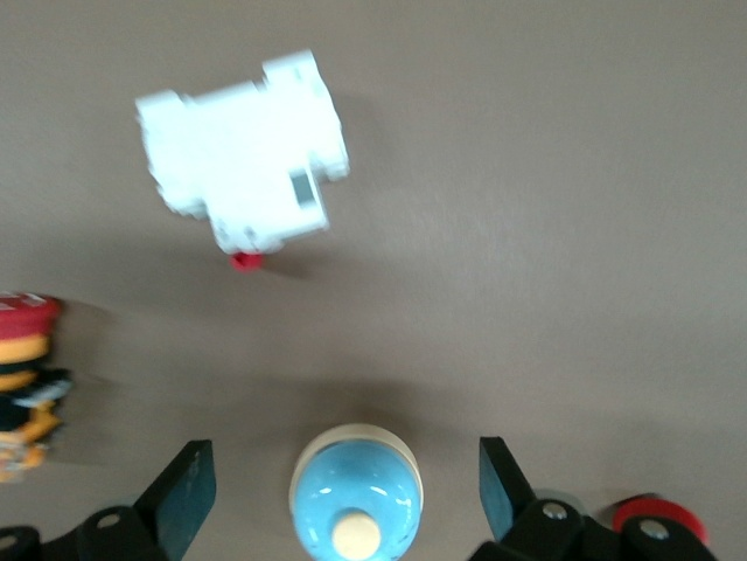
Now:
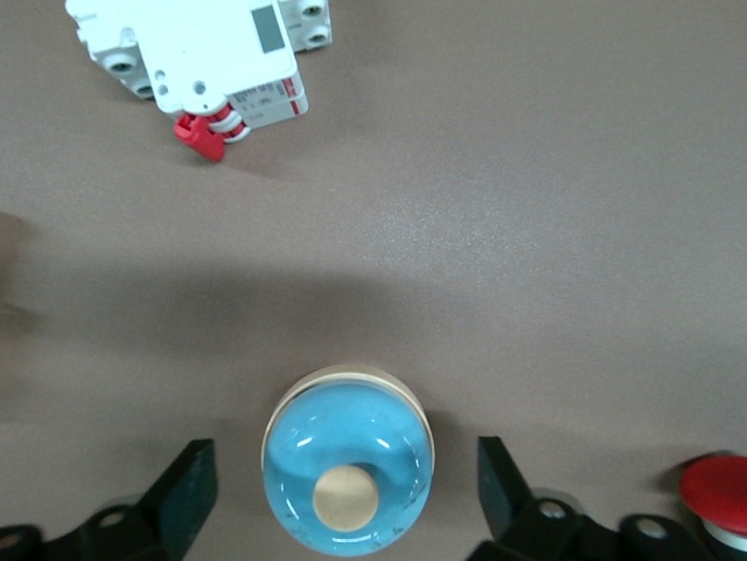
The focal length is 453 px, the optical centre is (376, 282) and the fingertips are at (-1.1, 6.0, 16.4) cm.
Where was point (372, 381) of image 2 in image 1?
[376, 441]
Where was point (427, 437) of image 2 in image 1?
[417, 480]
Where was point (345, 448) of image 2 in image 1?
[355, 497]
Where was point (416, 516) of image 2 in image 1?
[407, 547]
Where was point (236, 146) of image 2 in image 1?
[273, 256]
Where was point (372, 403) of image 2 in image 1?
[375, 461]
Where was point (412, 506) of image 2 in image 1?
[405, 541]
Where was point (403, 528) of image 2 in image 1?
[397, 556]
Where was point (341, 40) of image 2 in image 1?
[356, 167]
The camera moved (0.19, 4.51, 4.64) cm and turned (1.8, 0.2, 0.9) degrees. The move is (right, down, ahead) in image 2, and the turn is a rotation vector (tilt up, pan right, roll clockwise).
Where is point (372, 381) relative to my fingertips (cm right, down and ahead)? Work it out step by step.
In image 1: (376, 441)
Lens distortion: small
Without the rotation = (376, 441) rotated by (-1.8, -0.2, -0.9) degrees = (377, 457)
Disparity in y = 457 - 381 = 76 px
Pixels from centre = 457 - 282 = 175 px
Depth = (focal length × move down - pixels from centre × move ahead) / disparity = (453 × 4.51 - 175 × 4.64) / 76 = (2043.03 - 812) / 76 = 1231.03 / 76 = 16.2 cm
Right of the camera = (x - centre x) × depth / focal length = (372 - 376) × 16.2 / 453 = -0.1 cm
Down from the camera = (y - centre y) × depth / focal length = (381 - 282) × 16.2 / 453 = 3.5 cm
From the fingertips = (right, down, depth) - fingertips = (-0.1, 3.5, 16.2) - (-1.1, 6.0, 16.4) = (1.0, -2.5, -0.2) cm
Between the fingers? no
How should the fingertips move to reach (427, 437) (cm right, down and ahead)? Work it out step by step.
In image 1: (417, 480)
Lens distortion: small
Without the rotation = (417, 480) rotated by (-1.8, -0.2, -0.9) degrees = (419, 496)
Disparity in y = 496 - 437 = 59 px
Pixels from centre = 496 - 282 = 214 px
Depth = (focal length × move down - pixels from centre × move ahead) / disparity = (453 × 4.51 - 214 × 4.64) / 59 = (2043.03 - 992.96) / 59 = 1050.07 / 59 = 17.8 cm
Right of the camera = (x - centre x) × depth / focal length = (427 - 376) × 17.8 / 453 = 2.0 cm
Down from the camera = (y - centre y) × depth / focal length = (437 - 282) × 17.8 / 453 = 6.1 cm
From the fingertips = (right, down, depth) - fingertips = (2.0, 6.1, 17.8) - (-1.1, 6.0, 16.4) = (3.1, 0.1, 1.4) cm
Between the fingers? maybe
